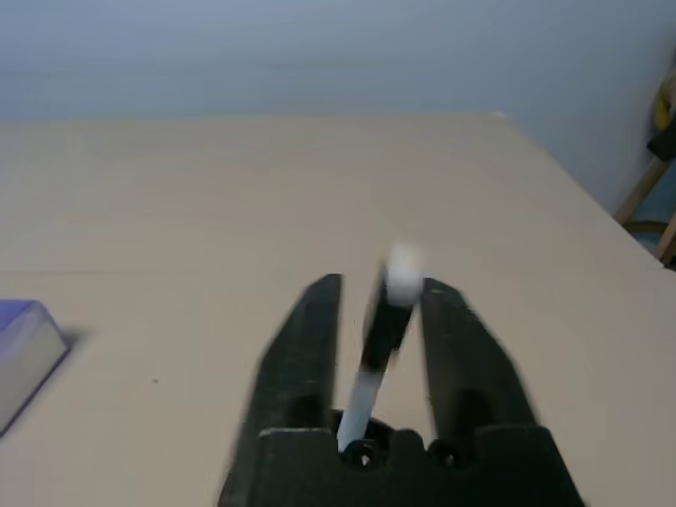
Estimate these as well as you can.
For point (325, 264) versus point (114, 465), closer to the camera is point (114, 465).
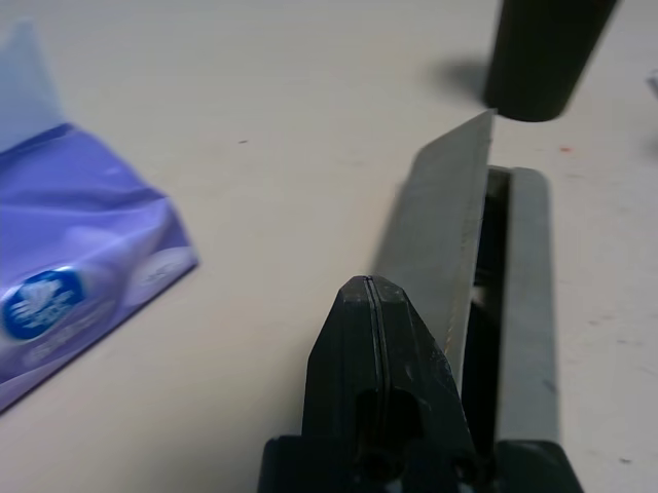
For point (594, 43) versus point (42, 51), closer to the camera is point (594, 43).
